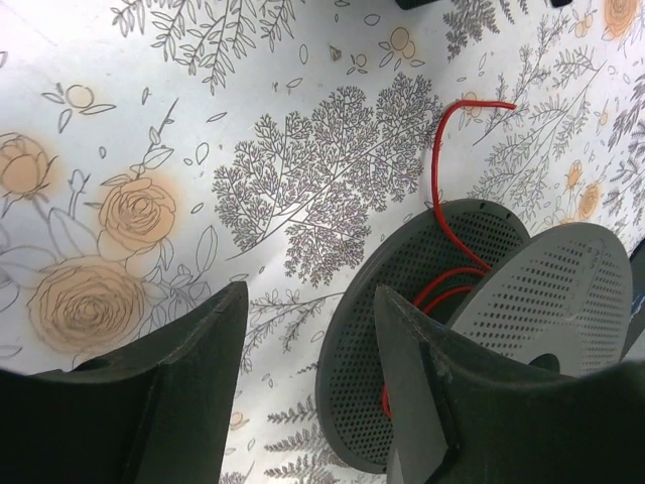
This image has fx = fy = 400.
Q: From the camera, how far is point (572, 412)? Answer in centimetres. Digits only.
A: 4.1
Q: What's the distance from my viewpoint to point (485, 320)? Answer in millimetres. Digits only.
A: 168
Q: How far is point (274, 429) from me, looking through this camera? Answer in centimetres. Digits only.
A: 21.6
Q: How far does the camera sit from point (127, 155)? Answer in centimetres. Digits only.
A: 14.3
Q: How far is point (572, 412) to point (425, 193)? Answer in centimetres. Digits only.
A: 19.1
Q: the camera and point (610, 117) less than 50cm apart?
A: yes
